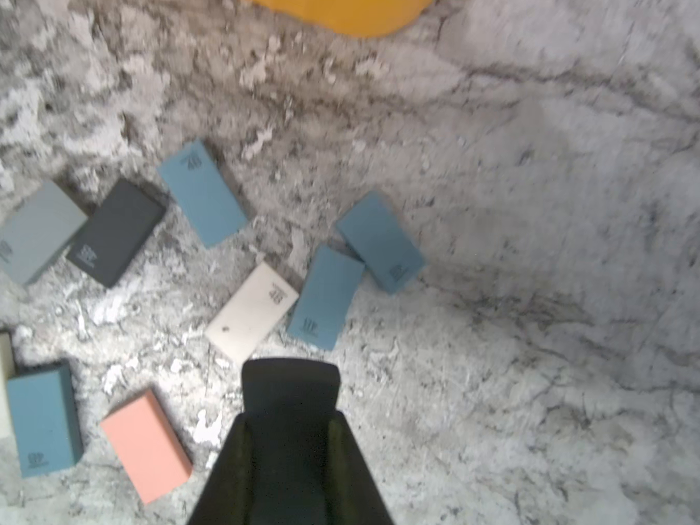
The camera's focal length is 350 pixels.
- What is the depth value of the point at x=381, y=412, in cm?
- 19.8 centimetres
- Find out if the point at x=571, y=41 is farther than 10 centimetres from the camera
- Yes
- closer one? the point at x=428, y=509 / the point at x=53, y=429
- The point at x=53, y=429
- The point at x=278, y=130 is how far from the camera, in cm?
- 17.3 centimetres
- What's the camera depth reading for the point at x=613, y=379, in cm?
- 22.8 centimetres
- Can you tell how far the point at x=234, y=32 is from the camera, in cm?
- 16.3 centimetres
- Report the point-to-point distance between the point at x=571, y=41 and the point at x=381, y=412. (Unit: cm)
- 21.6 centimetres
